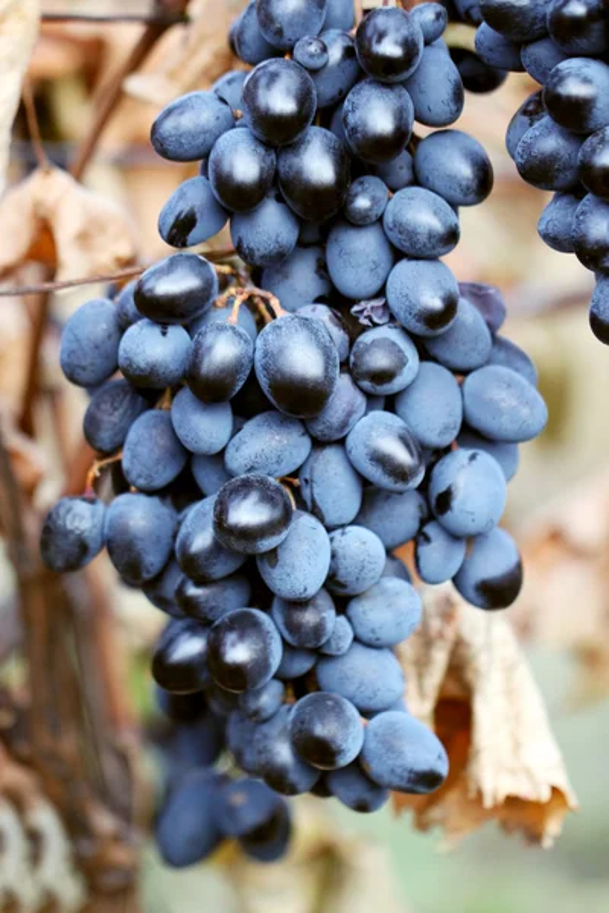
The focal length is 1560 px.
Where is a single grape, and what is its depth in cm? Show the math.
Position in the image: (297, 365)
Endpoints: (286, 317), (308, 417)
Span in the image = sqrt((308 - 286)^2 + (417 - 317)^2) = 102 px
Actual span: about 2.2 cm
Distance from the camera = focal length * actual span / span in the image = 1560 * 2.2 / 102 = 33.6 cm
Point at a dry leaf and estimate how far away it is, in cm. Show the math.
Position in the image: (484, 726)
Endpoints: (439, 589), (530, 839)
Span in the image = sqrt((530 - 439)^2 + (839 - 589)^2) = 266 px
Actual span: about 7.2 cm
Distance from the camera = focal length * actual span / span in the image = 1560 * 7.2 / 266 = 42.2 cm
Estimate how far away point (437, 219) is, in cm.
34.5
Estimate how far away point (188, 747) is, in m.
0.54
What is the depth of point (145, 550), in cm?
36.4
